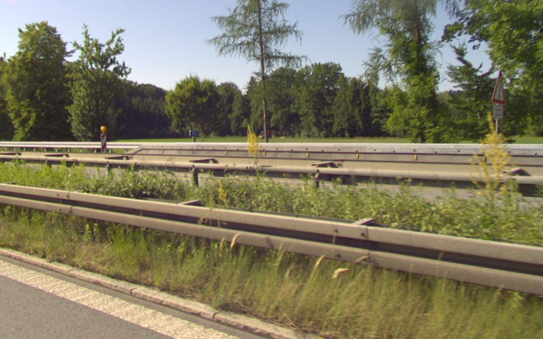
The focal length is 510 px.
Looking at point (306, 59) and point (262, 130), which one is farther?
point (262, 130)

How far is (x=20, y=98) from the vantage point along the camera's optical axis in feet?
115

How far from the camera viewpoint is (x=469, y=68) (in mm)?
21491

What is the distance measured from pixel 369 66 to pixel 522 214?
16900 mm

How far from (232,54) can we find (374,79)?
6.88 metres

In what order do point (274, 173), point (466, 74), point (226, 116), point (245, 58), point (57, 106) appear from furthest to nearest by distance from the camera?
1. point (57, 106)
2. point (226, 116)
3. point (245, 58)
4. point (466, 74)
5. point (274, 173)

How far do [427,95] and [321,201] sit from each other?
51.0ft

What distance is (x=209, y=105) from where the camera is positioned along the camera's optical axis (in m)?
28.4

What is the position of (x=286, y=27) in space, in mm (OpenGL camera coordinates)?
(625, 6133, -22731)

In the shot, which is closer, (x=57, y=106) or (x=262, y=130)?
(x=262, y=130)

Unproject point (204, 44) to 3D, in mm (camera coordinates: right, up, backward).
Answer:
(-3311, 5947, -24616)

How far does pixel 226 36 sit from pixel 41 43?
17746mm

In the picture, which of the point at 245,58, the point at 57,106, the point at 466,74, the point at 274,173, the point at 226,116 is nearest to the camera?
the point at 274,173

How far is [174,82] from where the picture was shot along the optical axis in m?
28.6

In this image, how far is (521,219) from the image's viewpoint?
13.9ft

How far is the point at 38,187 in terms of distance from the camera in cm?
753

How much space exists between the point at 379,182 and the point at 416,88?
47.5ft

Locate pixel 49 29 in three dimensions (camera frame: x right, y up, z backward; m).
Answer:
(-16.84, 10.30, -36.44)

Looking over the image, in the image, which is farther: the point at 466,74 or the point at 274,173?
the point at 466,74

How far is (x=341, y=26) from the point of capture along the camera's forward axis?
20.0 metres

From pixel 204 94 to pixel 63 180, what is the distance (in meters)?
20.9

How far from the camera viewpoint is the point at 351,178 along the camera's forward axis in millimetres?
6353

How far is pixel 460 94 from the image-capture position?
2232 centimetres
